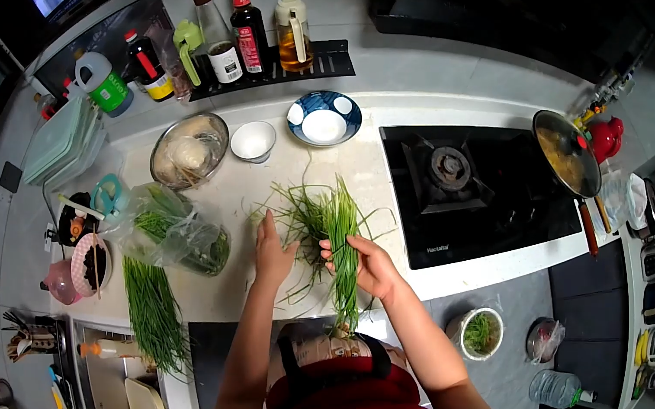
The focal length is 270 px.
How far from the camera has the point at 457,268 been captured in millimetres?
627

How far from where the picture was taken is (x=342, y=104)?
0.742 m

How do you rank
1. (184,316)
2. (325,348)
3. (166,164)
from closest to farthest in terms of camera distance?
(325,348) → (184,316) → (166,164)

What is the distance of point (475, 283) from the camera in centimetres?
60.5

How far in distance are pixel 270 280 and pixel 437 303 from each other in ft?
4.042

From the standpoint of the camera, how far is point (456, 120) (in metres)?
0.786

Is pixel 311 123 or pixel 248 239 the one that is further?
pixel 311 123

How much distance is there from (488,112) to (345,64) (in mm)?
537

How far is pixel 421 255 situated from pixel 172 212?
0.639m

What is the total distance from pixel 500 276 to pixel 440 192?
11.59 inches

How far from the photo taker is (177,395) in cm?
48.6

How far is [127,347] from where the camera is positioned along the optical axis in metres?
0.559

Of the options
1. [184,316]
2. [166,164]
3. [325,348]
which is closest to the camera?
[325,348]

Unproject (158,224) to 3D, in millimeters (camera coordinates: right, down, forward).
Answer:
(-443, 46, 598)

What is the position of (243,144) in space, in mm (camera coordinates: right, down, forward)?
(-235, -171, 714)

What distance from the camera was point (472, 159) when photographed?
0.742 meters

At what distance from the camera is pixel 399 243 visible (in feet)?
2.164

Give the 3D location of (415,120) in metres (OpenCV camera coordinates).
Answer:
(0.283, -0.271, 0.795)

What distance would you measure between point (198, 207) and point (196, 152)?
11.52 inches

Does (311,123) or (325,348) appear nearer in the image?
(325,348)

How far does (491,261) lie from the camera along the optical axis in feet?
2.063

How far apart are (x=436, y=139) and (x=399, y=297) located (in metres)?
0.577
